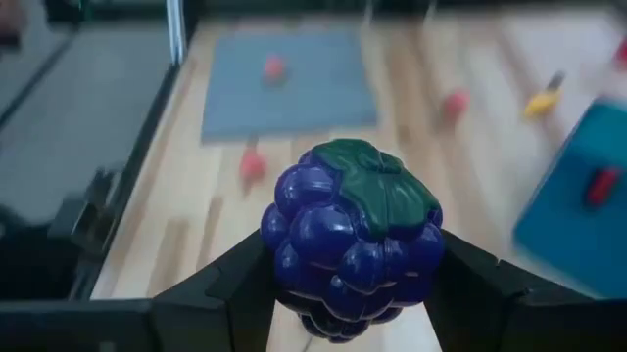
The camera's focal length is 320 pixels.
### Guess how far point (499, 129) is from the lens.
About 15.8 inches from the camera.

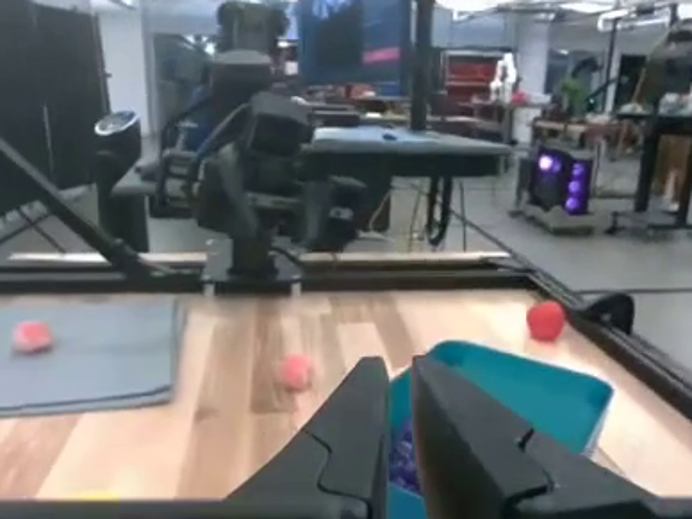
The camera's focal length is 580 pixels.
### Guess how far point (284, 170) is from the lens.
About 20.2 inches from the camera.

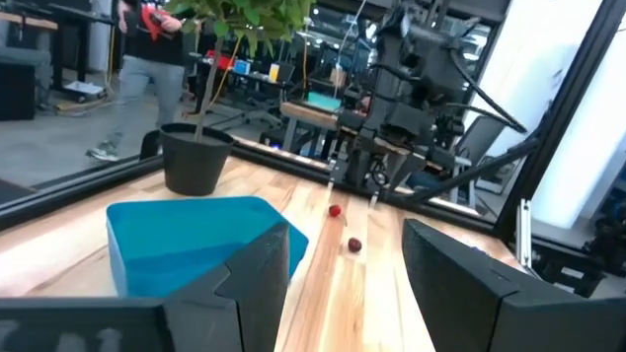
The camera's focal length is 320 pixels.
### Guess how far point (293, 166) is from the lens.
About 32.6 inches from the camera.

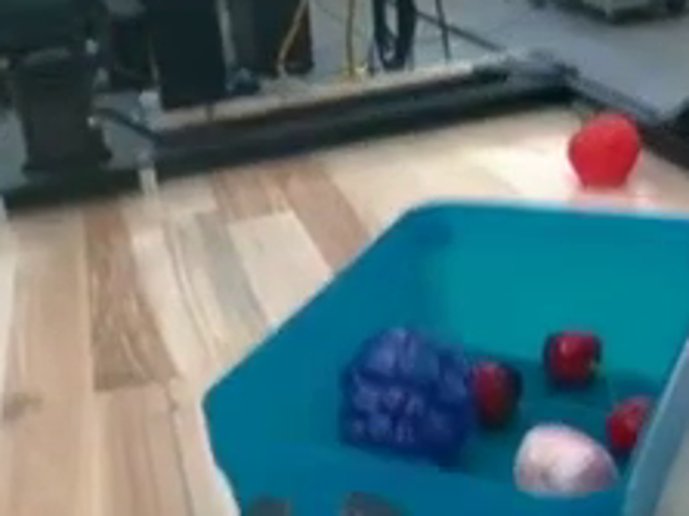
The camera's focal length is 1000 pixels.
### Guess how far point (582, 418) is from the lens.
About 15.5 inches from the camera.

